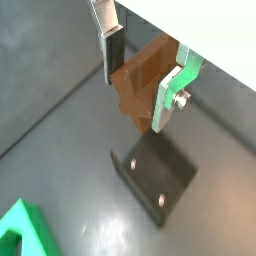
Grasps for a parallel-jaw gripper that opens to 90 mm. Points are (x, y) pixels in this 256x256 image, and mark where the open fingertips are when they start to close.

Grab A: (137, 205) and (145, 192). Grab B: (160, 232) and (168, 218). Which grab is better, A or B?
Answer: A

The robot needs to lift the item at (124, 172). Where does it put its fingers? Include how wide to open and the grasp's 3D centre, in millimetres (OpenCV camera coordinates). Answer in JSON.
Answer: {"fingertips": [[129, 198], [140, 182]], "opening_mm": 30, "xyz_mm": [19, 84, 286]}

